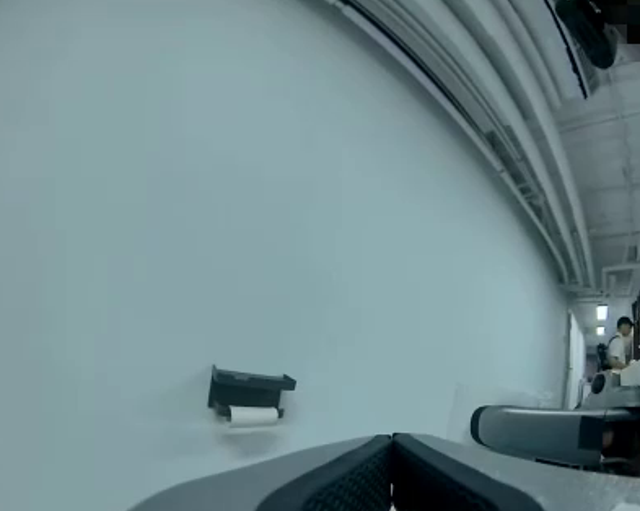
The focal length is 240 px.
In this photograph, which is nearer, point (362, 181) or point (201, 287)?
point (201, 287)

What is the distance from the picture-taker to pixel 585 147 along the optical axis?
127.4 centimetres

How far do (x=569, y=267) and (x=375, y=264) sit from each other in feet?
11.622

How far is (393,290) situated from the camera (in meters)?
0.859

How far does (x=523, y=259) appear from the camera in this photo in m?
1.734

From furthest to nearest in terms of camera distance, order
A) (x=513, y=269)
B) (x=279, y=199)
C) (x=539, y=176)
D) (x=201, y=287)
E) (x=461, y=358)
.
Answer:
(x=513, y=269) → (x=539, y=176) → (x=461, y=358) → (x=279, y=199) → (x=201, y=287)

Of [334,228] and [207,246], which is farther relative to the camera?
[334,228]

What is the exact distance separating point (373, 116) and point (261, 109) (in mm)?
495

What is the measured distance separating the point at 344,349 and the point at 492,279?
119.7cm

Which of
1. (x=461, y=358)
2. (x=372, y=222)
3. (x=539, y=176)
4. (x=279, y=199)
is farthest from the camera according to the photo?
(x=539, y=176)

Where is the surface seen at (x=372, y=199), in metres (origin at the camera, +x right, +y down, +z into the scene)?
(0.183, -0.210, 0.897)

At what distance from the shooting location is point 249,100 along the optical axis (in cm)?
73.6

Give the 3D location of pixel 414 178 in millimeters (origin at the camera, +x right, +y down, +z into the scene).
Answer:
(407, -364, 1057)

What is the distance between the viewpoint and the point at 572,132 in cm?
126.1

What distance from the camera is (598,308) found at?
2.882 metres

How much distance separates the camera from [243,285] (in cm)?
62.3

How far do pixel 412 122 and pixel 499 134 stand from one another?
2.516 feet

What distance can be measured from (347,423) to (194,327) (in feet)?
1.698

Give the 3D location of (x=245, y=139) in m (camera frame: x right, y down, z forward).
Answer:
(-0.218, -0.328, 0.706)

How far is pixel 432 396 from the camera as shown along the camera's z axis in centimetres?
84.1

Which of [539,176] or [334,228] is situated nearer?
[334,228]

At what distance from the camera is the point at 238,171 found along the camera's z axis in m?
0.680

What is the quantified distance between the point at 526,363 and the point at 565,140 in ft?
6.593
